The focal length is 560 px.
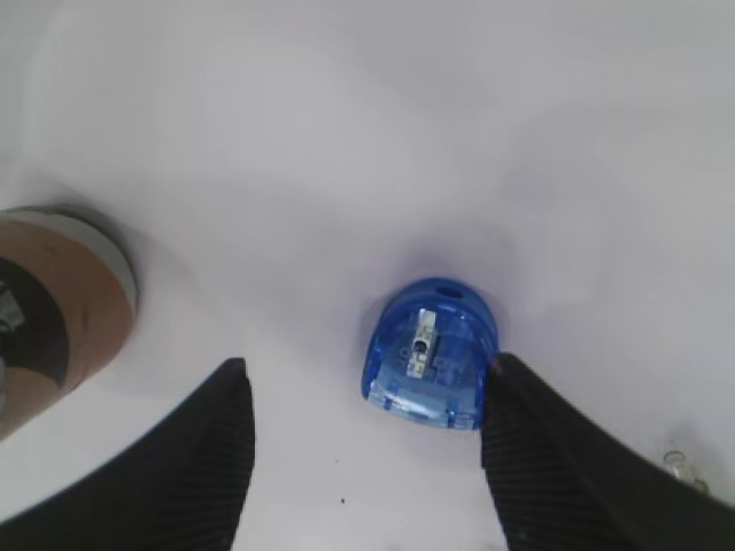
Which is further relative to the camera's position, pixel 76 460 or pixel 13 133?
pixel 76 460

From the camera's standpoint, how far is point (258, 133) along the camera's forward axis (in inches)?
6.39

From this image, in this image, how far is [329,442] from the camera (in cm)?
18.5

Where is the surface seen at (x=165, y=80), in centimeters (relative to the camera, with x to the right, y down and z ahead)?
(-5.9, -5.0, 16.4)

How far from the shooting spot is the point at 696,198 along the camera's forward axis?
14.4 centimetres

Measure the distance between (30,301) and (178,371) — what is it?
6.1cm

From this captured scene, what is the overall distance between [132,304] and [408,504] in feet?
0.357

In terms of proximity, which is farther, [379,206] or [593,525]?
[379,206]

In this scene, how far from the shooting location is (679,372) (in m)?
0.156

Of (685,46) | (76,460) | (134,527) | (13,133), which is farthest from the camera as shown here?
(76,460)

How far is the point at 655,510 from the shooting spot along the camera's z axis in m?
0.066

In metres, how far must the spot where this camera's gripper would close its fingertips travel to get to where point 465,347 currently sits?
0.039

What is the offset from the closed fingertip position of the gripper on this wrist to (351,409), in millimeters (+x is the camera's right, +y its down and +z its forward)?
(-5, 24, 59)

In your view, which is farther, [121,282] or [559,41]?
[121,282]

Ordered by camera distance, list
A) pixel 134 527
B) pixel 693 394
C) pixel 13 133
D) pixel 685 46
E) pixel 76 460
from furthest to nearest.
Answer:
1. pixel 76 460
2. pixel 13 133
3. pixel 693 394
4. pixel 685 46
5. pixel 134 527

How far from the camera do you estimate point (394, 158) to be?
156 mm

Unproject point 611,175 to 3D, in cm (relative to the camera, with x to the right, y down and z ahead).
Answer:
(6.2, -2.0, 14.7)

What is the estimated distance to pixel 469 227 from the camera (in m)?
0.157

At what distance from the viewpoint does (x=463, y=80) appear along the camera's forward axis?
0.148m

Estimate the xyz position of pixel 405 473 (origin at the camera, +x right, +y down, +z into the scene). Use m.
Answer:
(0.012, 0.071, 0.182)

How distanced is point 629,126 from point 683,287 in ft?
0.148

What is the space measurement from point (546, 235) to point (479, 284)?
0.023 meters

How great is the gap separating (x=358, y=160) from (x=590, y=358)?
86mm

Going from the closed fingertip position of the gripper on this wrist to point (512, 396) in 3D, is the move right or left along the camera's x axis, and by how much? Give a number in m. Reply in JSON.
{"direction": "right", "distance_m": 0.026}

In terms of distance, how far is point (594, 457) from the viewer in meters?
0.079

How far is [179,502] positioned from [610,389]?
12.7 centimetres

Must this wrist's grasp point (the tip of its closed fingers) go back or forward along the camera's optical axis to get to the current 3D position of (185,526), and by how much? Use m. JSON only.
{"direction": "back", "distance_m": 0.043}
